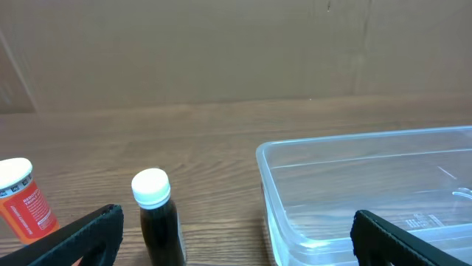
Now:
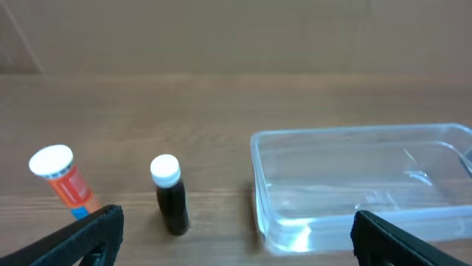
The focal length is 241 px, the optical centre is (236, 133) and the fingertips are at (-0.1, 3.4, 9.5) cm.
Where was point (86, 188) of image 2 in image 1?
[49, 214]
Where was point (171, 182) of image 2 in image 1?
[158, 201]
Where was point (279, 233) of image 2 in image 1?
[304, 263]
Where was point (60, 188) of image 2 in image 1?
[10, 212]
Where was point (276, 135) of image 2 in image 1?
[287, 145]
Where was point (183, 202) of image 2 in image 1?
[175, 230]
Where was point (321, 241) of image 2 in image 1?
out of view
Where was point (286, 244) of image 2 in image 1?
out of view
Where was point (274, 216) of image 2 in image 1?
[296, 235]
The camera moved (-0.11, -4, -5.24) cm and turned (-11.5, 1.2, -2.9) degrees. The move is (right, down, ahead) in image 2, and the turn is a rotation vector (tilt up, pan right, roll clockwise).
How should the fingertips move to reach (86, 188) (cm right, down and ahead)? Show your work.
Match in image 1: (49, 214)
Lens distortion: small
Without the rotation = (49, 214) rotated by (11.5, -1.2, 2.9) degrees = (46, 155)
Shift in x = 46 - 86 = -40 px
Pixels from centre = 46 - 236 = -190 px
Depth = (focal length * move right - pixels from centre * move ahead) / shift = (241 * (-0.11) - (-190) * (-5.24)) / (-40) = (-26.51 - 995.6) / (-40) = -1022.11 / (-40) = 25.6 cm
Right of the camera ~ -16.2 cm
Down from the camera ~ 5.8 cm
Offset = (right, down, depth) - fingertips = (-16.2, 5.8, 25.6) - (-0.1, 3.4, 9.5) = (-16.1, 2.4, 16.1) cm
Between the fingers? no
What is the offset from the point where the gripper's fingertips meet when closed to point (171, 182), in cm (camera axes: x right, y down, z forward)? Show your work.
Match in image 1: (158, 201)
Lens distortion: small
Without the rotation = (158, 201) rotated by (11.5, -1.2, 2.9) degrees = (153, 147)
Shift in y = 147 - 182 = -35 px
Pixels from centre = 147 - 133 = 14 px
Depth = (focal length * move down - pixels from centre * move ahead) / shift = (241 * (-4) - 14 * (-5.24)) / (-35) = (-964 - (-73.36)) / (-35) = -890.64 / (-35) = 25.4 cm
Right of the camera = (x - centre x) * depth / focal length = (171 - 236) * 25.4 / 241 = -6.9 cm
Down from the camera = (y - centre y) * depth / focal length = (182 - 133) * 25.4 / 241 = 5.2 cm
Offset = (right, down, depth) - fingertips = (-6.9, 5.2, 25.4) - (-0.1, 3.4, 9.5) = (-6.8, 1.8, 15.9) cm
Between the fingers? no
